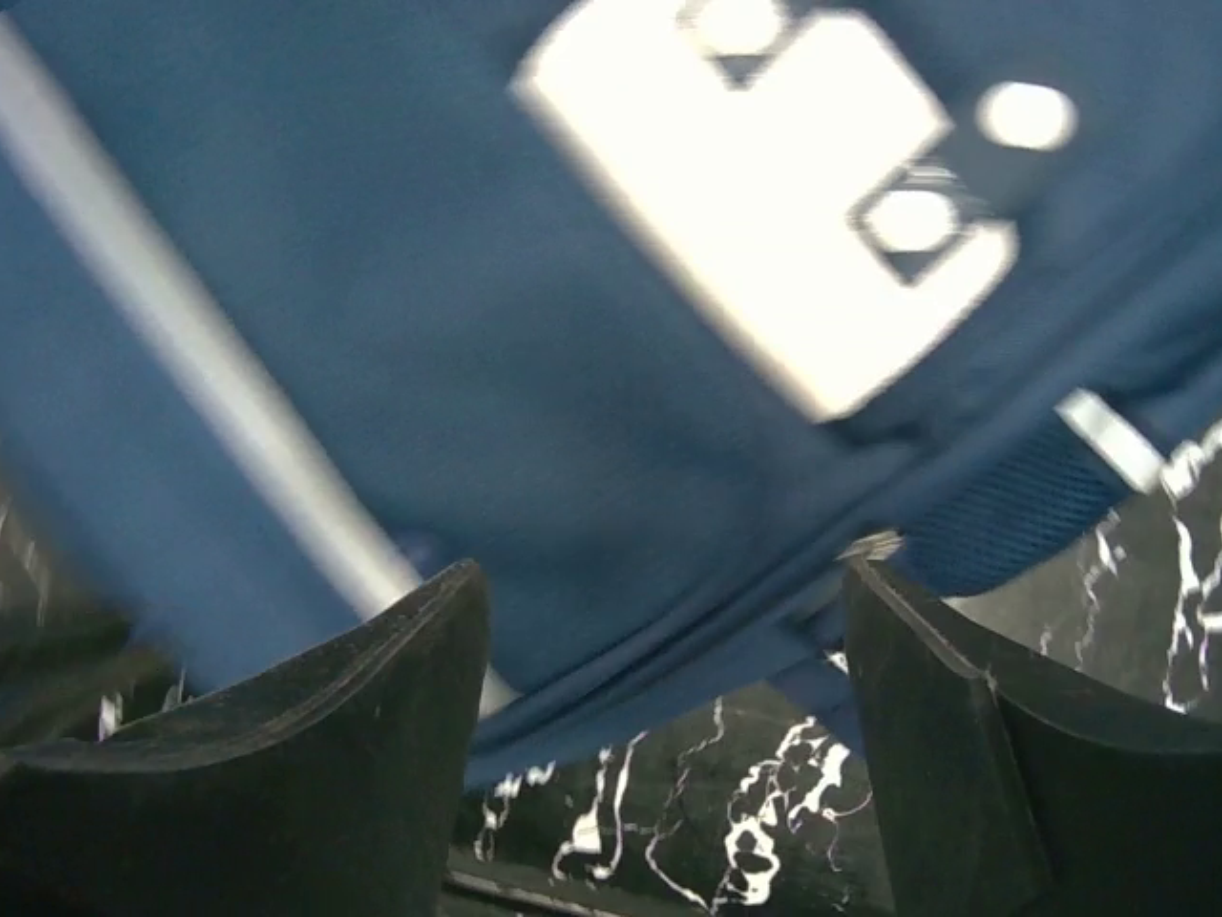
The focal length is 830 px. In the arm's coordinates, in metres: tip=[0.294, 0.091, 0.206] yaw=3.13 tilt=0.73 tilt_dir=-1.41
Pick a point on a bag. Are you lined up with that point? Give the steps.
Bag: pixel (629, 297)
Going straight down, the gripper lands at: (704, 507)
Gap right in the image ≈ -0.018 m
Gap up in the image ≈ 0.052 m
Image right, in the arm's axes = (cos(yaw), sin(yaw)) = (cos(3.13), sin(3.13)) = (-1.000, 0.012)
Image up, in the arm's axes = (-sin(yaw), cos(yaw)) = (-0.012, -1.000)
Move = gap right × image right + gap up × image up = -0.018 × (-1.000, 0.012) + 0.052 × (-0.012, -1.000) = (0.017, -0.052) m
New position = tip + move = (0.294, 0.091) + (0.017, -0.052) = (0.311, 0.039) m
Length of the move = √(0.017² + (-0.052)²) = 0.055 m
Lined up (within 0.02 m)? 0.055 ≥ 0.02, so no
